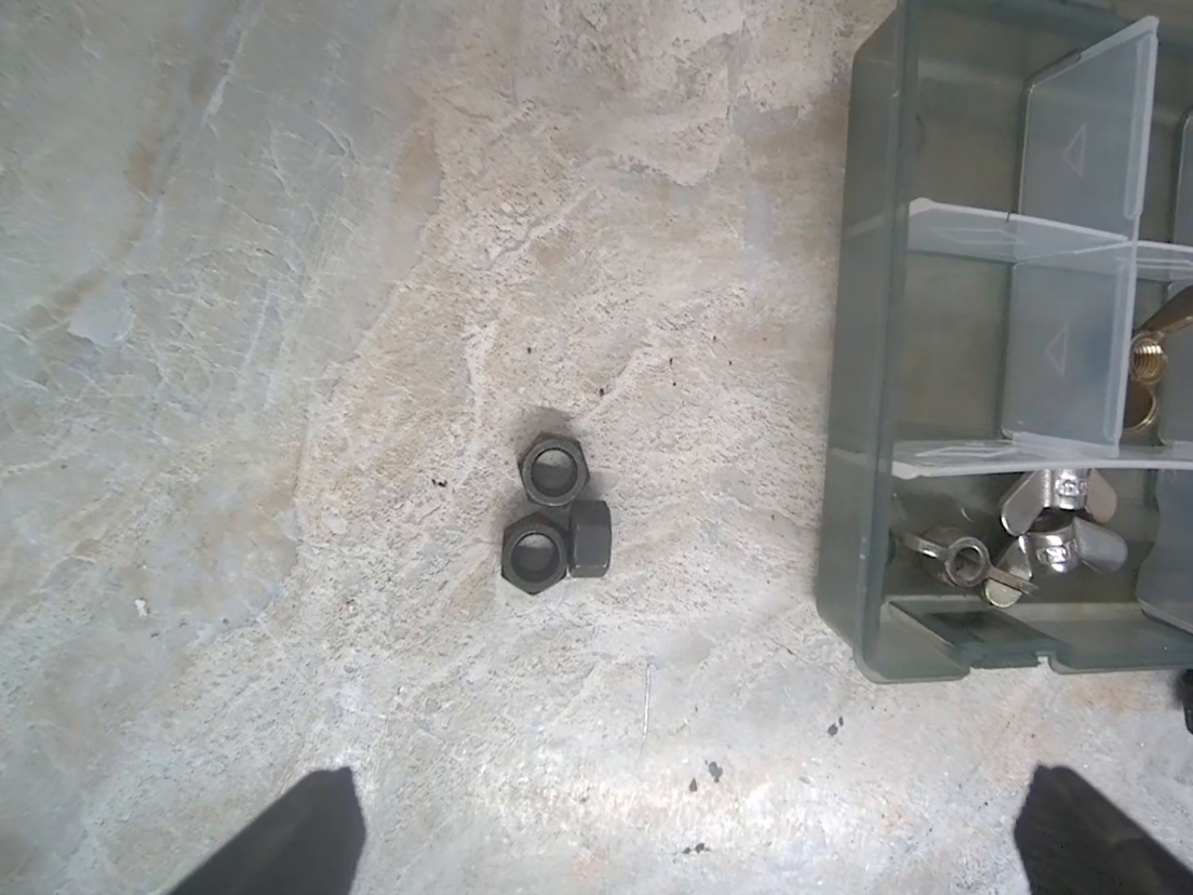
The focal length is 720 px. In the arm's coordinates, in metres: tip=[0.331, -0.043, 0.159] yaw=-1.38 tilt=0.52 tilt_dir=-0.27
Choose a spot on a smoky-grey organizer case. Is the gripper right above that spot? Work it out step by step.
Smoky-grey organizer case: pixel (858, 374)
Spot straight below the gripper: (578, 566)
Offset right in the image ≈ 0.091 m
Offset up in the image ≈ 0.055 m
Image right, in the arm's axes = (cos(yaw), sin(yaw)) = (cos(-1.38), sin(-1.38)) = (0.190, -0.982)
Image up, in the arm's axes = (-sin(yaw), cos(yaw)) = (0.982, 0.190)
Move = offset right · image right + offset up · image up = 0.091 · (0.190, -0.982) + 0.055 · (0.982, 0.190) = (0.071, -0.079) m
Target = tip + move = (0.331, -0.043) + (0.071, -0.079) = (0.402, -0.122) m
Length of the move = √(0.071² + (-0.079)²) = 0.106 m
Lined up (within 0.02 m)? 0.106 ≥ 0.02, so no
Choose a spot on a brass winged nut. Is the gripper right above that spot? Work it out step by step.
Brass winged nut: pixel (1152, 349)
Spot straight below the gripper: (578, 566)
Offset right in the image ≈ 0.225 m
Offset up in the image ≈ 0.064 m
Image right, in the arm's axes = (cos(yaw), sin(yaw)) = (cos(-1.38), sin(-1.38)) = (0.190, -0.982)
Image up, in the arm's axes = (-sin(yaw), cos(yaw)) = (0.982, 0.190)
Move = offset right · image right + offset up · image up = 0.225 · (0.190, -0.982) + 0.064 · (0.982, 0.190) = (0.106, -0.209) m
Target = tip + move = (0.331, -0.043) + (0.106, -0.209) = (0.437, -0.252) m
Length of the move = √(0.106² + (-0.209)²) = 0.234 m
Lined up (within 0.02 m)? 0.234 ≥ 0.02, so no
